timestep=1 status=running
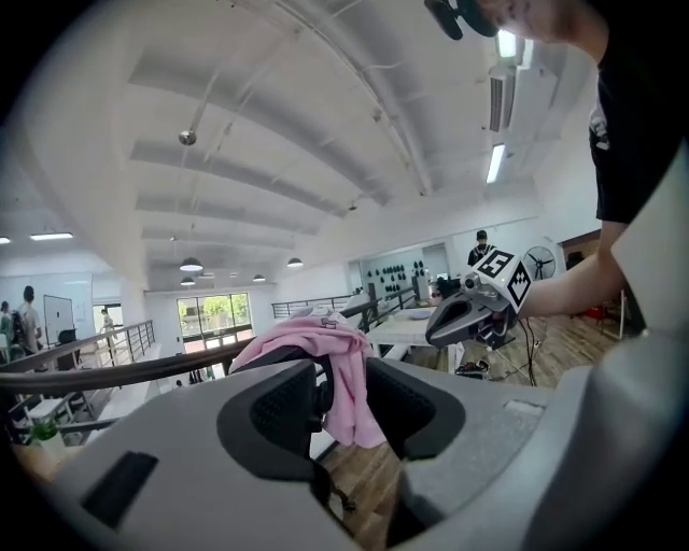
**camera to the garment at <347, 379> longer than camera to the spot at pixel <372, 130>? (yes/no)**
no

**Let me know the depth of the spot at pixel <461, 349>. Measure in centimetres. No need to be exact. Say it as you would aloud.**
one hundred two centimetres

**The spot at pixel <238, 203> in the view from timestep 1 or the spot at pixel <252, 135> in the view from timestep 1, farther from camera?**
the spot at pixel <238, 203> in the view from timestep 1

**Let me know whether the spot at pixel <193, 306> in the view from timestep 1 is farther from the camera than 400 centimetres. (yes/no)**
yes

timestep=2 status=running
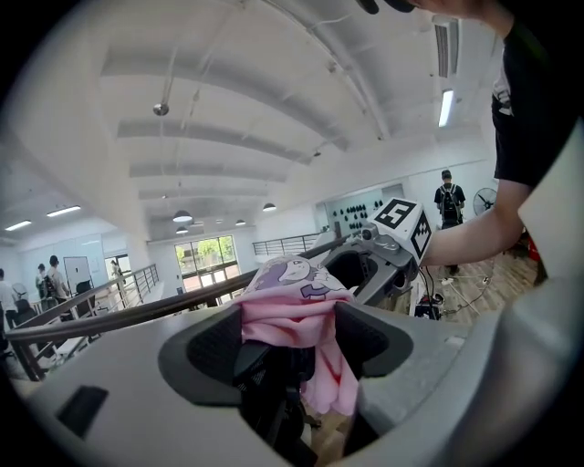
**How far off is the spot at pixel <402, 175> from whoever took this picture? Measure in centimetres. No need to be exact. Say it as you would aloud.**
three hundred thirty-four centimetres

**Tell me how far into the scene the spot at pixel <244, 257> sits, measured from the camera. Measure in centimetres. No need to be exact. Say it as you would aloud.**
seven hundred twenty centimetres

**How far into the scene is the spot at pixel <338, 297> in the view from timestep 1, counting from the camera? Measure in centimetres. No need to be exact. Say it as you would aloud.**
five hundred ninety-three centimetres

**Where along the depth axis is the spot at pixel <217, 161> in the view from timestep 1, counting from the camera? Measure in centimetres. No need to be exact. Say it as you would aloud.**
two hundred eighteen centimetres

